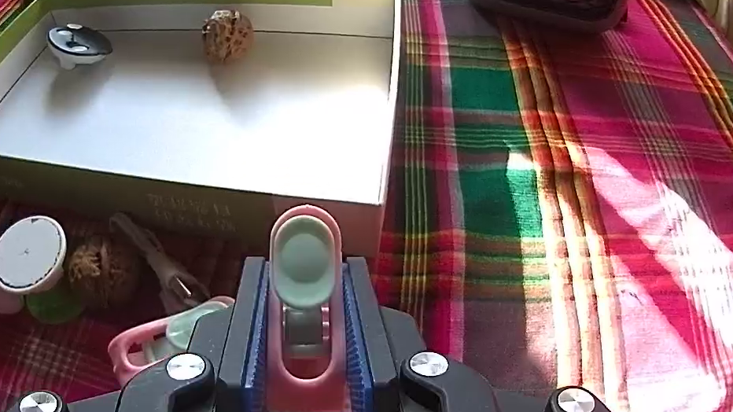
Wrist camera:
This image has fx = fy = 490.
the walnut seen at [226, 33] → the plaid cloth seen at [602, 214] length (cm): 20.7
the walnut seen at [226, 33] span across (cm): 2.8
